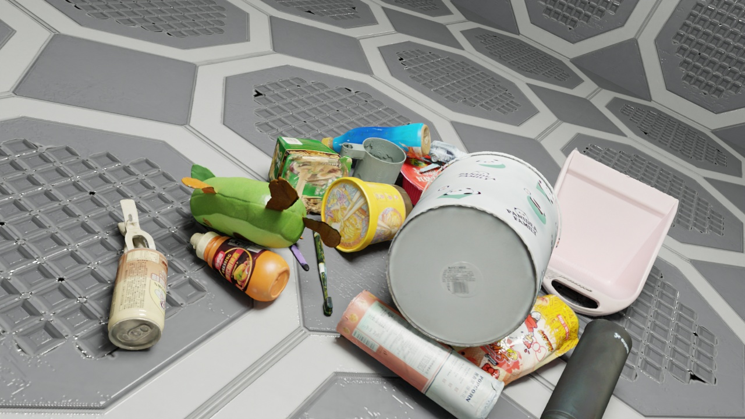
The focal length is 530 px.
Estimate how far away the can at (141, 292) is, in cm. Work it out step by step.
Opposite edges: (143, 247), (133, 350)
True size ≈ 12.2 cm
Size in pixels = √((143 - 133)² + (350 - 247)²) = 103 px
Depth = focal length × true size / size in pixels = 530 × 12.2 / 103 = 62.8 cm
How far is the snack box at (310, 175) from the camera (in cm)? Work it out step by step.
Opposite edges: (277, 138), (333, 181)
True size ≈ 12.0 cm
Size in pixels = √((333 - 277)² + (181 - 138)²) = 71 px
Depth = focal length × true size / size in pixels = 530 × 12.0 / 71 = 89.6 cm
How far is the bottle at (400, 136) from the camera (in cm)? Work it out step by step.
Opposite edges: (321, 141), (431, 141)
True size ≈ 21.6 cm
Size in pixels = 431 - 321 = 110 px
Depth = focal length × true size / size in pixels = 530 × 21.6 / 110 = 104.1 cm
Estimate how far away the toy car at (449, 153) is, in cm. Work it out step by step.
Opposite edges: (430, 144), (466, 154)
True size ≈ 7.3 cm
Size in pixels = √((466 - 430)² + (154 - 144)²) = 37 px
Depth = focal length × true size / size in pixels = 530 × 7.3 / 37 = 104.6 cm
